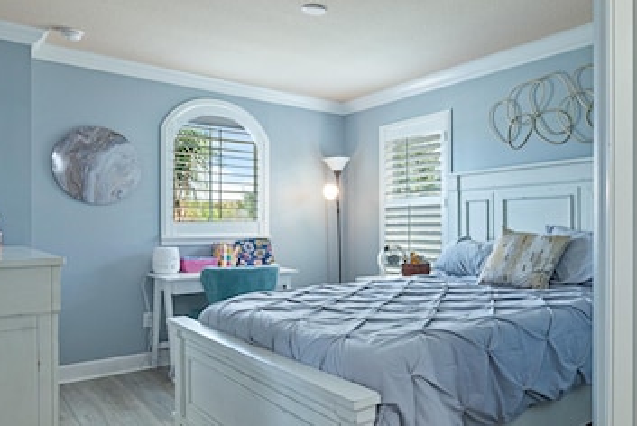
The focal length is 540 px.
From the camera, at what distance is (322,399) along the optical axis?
1761 millimetres

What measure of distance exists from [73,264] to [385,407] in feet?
11.4

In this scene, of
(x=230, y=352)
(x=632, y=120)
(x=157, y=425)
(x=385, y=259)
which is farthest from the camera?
(x=385, y=259)

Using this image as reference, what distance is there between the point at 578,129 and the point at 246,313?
254 centimetres

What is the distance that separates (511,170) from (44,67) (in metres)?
3.54

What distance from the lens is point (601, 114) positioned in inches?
50.1

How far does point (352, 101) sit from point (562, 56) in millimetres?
2439

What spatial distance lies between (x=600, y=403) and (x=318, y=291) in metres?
1.99

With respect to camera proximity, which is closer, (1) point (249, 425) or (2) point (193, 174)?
(1) point (249, 425)

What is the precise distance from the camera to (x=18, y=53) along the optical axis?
402 centimetres

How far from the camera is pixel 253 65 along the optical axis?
4.61 metres

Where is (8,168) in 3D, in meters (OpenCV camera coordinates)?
(-1.94, -0.27, 3.90)

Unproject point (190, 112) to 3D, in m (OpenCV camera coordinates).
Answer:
(-1.06, -0.86, 5.01)

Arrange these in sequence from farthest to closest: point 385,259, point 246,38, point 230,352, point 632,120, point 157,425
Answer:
point 385,259 > point 246,38 > point 157,425 > point 230,352 > point 632,120

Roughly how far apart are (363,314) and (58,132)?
10.4 feet

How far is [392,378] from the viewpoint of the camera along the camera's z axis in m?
1.69

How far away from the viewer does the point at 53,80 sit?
4462 mm

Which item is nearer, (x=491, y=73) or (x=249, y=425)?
(x=249, y=425)

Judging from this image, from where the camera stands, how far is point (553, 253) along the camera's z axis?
2.97 meters

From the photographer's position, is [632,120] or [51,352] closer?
[632,120]

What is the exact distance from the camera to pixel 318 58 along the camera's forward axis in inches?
171

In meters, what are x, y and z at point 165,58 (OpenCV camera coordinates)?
(-1.15, -1.19, 4.55)

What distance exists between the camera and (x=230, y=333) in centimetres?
263
